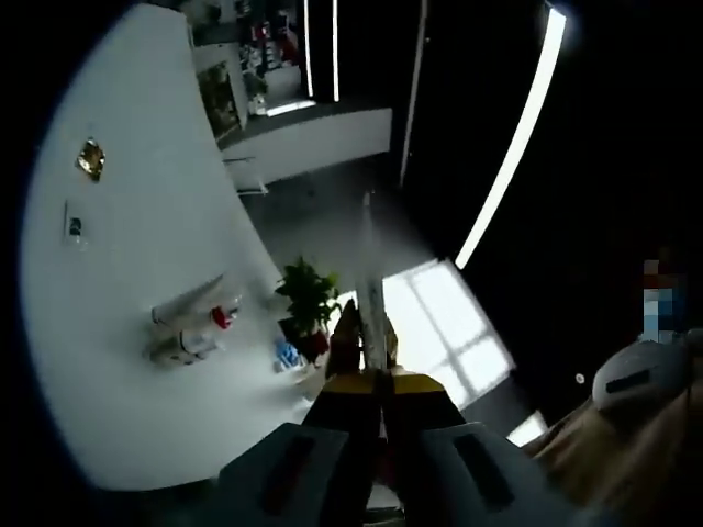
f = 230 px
[request] What's the camera's distance to the point at (421,377)? No need to be exact. Don't use digits.
[reply] Nine centimetres
[request] From the camera's point of view, is the green potted plant at (308,302) or the point at (477,238) farther away?
[reply] The point at (477,238)
[request] For the point at (531,113) and the point at (325,188), whose distance to the camera is larger?
[reply] The point at (325,188)
[request] What depth does the camera see the point at (267,206) at? No need to be exact. Don't use digits.
[reply] Three hundred four centimetres
